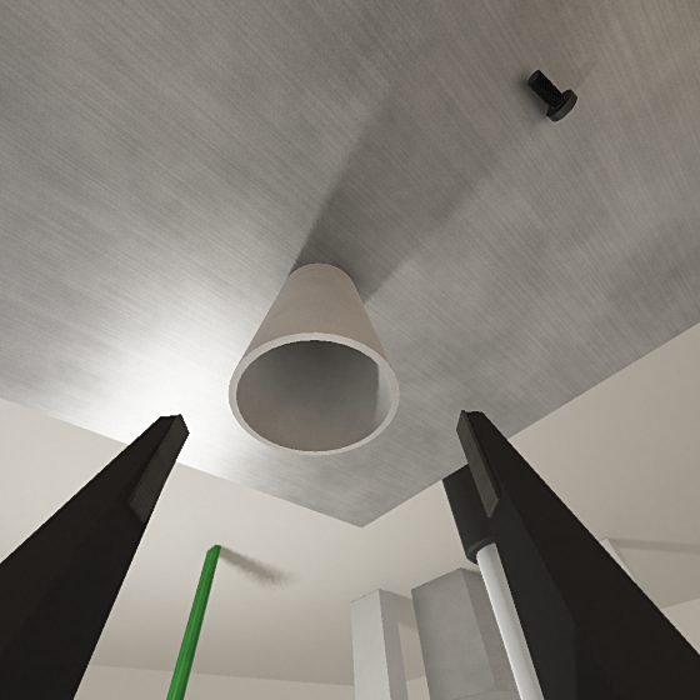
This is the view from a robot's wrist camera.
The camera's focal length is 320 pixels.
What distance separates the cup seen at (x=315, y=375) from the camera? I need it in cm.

18.1 centimeters

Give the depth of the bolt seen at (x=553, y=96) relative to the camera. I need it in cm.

14.1 centimeters

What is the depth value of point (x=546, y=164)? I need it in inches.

6.4 inches

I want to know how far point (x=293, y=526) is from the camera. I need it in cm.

163.5 centimeters

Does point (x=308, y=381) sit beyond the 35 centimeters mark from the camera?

no

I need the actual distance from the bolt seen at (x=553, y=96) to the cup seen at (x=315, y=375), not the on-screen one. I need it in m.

0.171 meters

